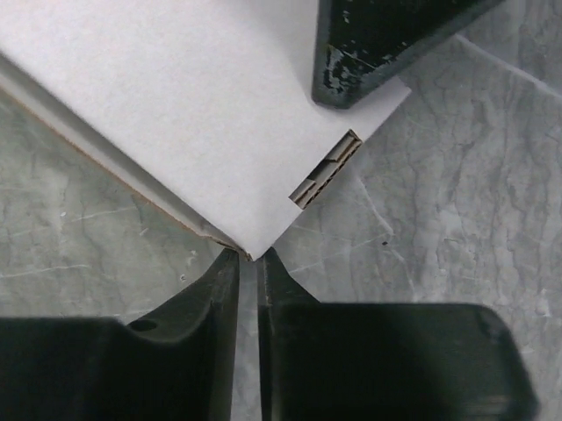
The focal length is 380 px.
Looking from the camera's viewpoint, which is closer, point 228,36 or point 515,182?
point 228,36

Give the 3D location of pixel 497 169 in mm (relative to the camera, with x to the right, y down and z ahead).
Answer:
(97, -18, 175)

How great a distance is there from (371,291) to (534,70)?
0.391 ft

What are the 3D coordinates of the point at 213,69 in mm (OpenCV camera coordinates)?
(-20, -42, 112)

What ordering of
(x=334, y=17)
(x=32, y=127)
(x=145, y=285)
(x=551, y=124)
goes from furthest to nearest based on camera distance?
(x=551, y=124) → (x=145, y=285) → (x=32, y=127) → (x=334, y=17)

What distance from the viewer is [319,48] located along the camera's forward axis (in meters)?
0.107

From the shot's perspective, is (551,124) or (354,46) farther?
(551,124)

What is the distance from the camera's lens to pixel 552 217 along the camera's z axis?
18.8 cm

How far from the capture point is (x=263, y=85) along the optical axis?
0.381 ft

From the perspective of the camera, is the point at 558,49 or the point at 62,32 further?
the point at 558,49

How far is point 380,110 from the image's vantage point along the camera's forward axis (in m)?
0.126

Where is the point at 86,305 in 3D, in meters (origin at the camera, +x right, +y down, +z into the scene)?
(-0.077, 0.038, 0.147)

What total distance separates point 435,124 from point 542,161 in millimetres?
59

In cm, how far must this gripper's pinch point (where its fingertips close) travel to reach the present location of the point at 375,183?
6.1

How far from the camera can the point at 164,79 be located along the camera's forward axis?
0.109 metres

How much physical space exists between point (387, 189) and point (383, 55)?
73mm

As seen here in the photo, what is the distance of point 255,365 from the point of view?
0.560 feet

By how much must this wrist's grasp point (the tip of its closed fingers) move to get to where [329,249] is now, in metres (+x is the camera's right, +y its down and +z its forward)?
(0.033, -0.001, 0.016)

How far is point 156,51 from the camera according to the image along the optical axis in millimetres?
107

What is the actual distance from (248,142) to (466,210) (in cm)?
11.3

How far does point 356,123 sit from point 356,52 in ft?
0.086

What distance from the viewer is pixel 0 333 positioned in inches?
1.26

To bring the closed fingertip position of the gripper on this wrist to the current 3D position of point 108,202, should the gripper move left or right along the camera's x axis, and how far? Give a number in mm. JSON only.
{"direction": "left", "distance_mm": 53}

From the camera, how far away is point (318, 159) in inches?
4.89

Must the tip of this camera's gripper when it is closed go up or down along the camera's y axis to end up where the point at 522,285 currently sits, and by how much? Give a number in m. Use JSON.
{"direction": "down", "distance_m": 0.019}

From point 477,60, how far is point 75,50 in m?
0.151

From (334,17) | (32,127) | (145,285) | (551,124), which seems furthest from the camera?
(551,124)
